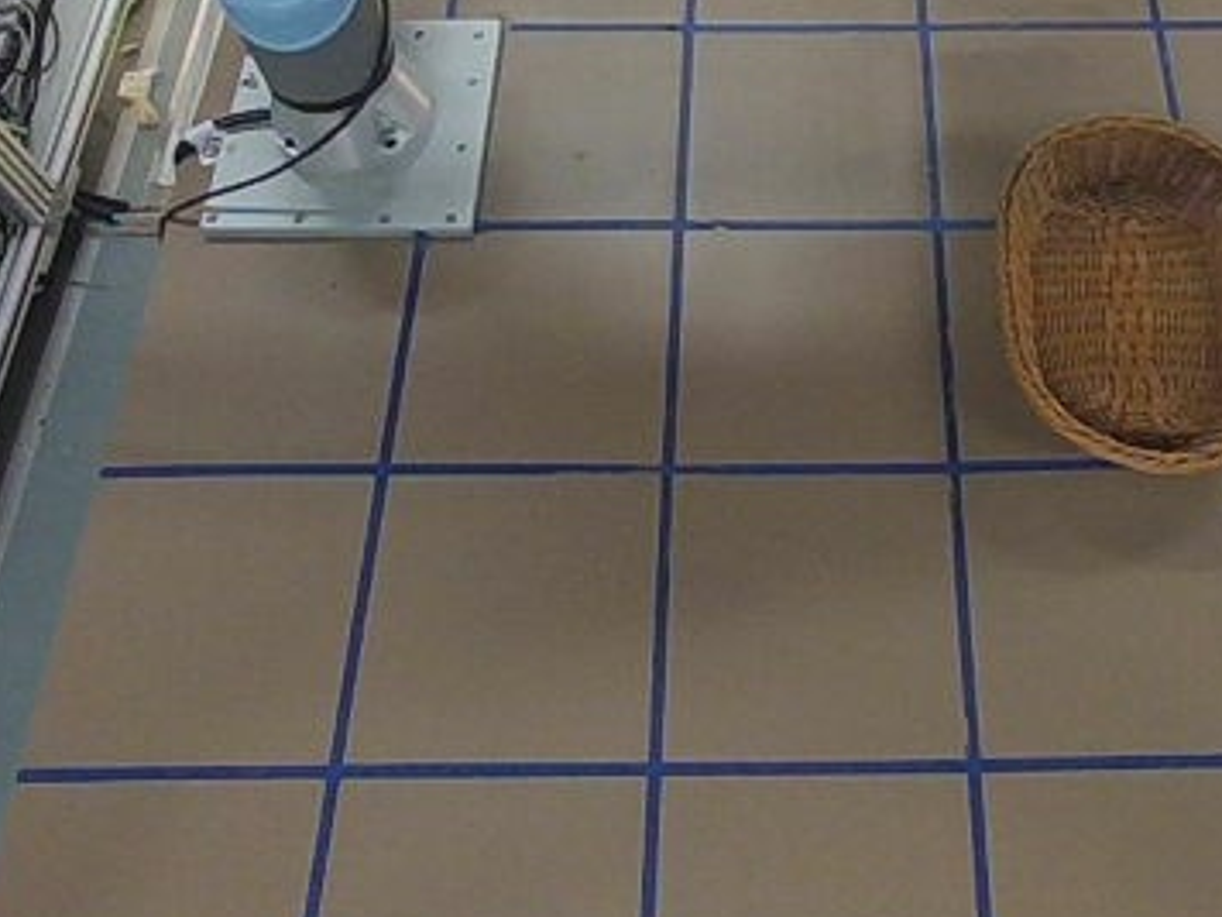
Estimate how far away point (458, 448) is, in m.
1.077
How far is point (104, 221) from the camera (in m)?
2.163
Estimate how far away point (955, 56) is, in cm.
128.3
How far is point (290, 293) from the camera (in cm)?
115.0
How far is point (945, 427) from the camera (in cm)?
108.3
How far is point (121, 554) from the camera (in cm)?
103.0
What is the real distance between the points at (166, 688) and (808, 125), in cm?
73.1
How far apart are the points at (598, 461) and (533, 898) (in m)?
0.333
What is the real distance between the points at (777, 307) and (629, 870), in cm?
47.4
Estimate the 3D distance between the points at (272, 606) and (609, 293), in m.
0.376
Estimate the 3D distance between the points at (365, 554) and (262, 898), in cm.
25.4
